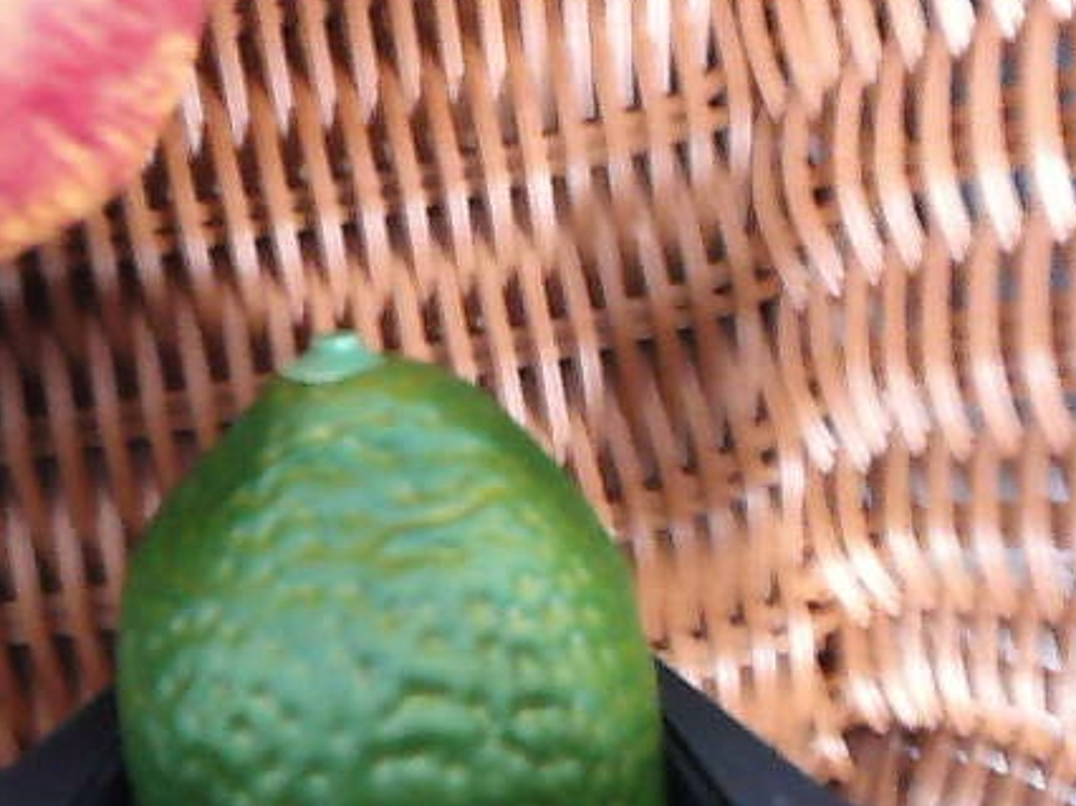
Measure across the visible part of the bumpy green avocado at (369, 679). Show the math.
True size ≈ 4.4 cm
Edges: (117, 694), (651, 663)
Size in pixels = √((651 - 117)² + (694 - 663)²) = 535 px
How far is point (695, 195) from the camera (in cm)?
14.5
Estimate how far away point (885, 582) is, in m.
0.143
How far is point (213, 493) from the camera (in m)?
0.098
